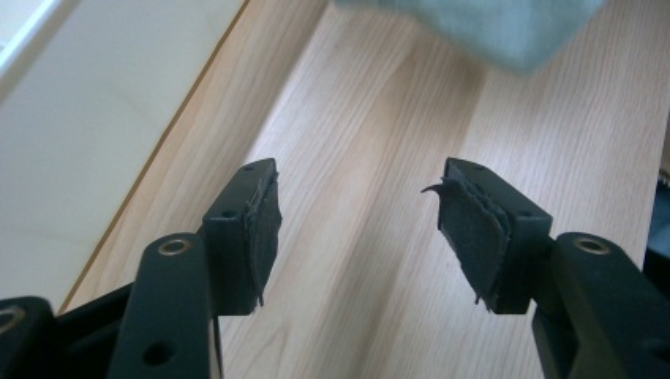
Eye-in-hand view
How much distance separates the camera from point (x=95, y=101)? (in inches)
4.7 in.
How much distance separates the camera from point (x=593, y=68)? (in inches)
6.6 in.
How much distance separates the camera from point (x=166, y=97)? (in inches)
6.2 in.
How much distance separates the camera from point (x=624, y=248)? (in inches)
5.5 in.
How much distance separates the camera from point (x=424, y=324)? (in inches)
5.4 in.
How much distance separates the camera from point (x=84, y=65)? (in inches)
4.4 in.
